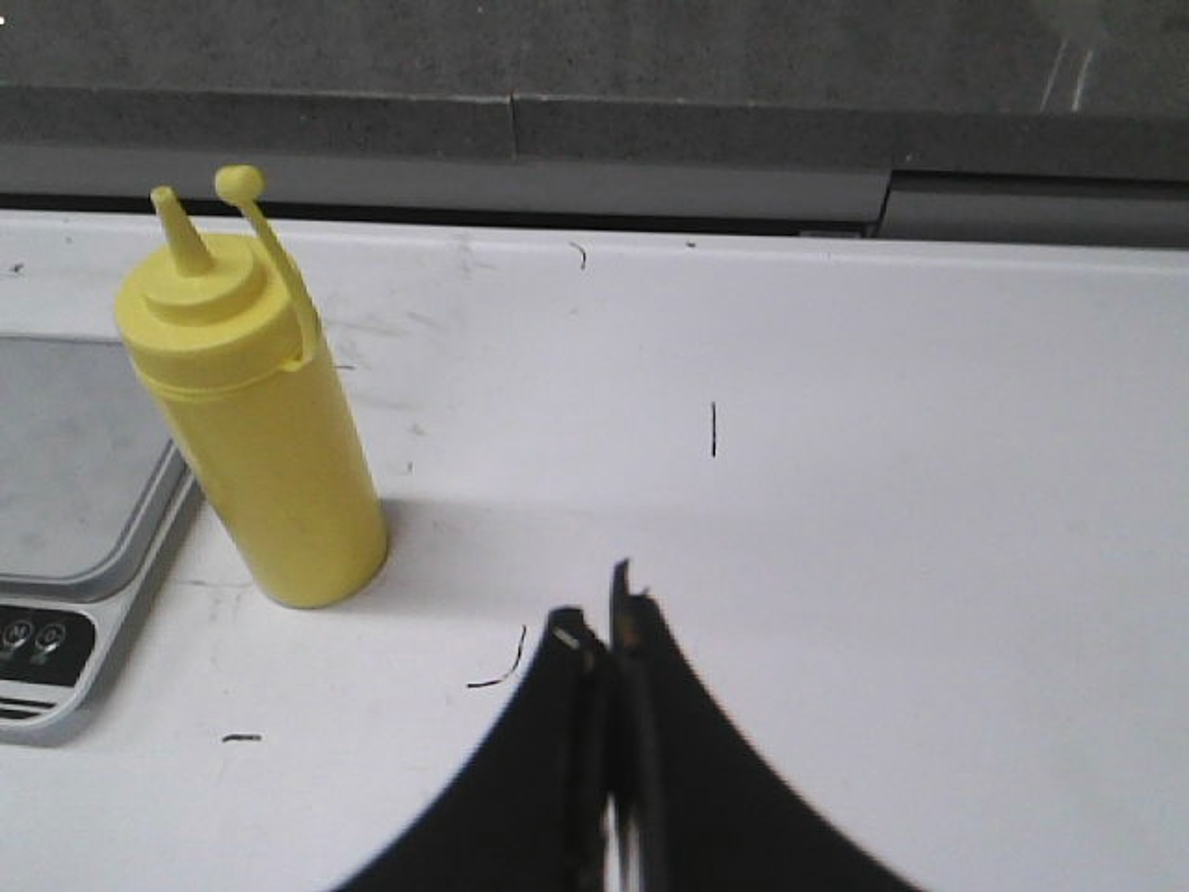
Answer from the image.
Input: If the scale located at column 97, row 487 were slid to the bottle located at column 216, row 316, which way would it move in the image, down or up?
Output: Up
Input: Compared with 3.9 cm, is the bottle located at column 216, row 316 narrower? True or false?
Output: False
Input: With the wrist camera held in place, toward which side should the scale located at column 97, row 487 be moved to centre it horizontally in the image?
Output: Right
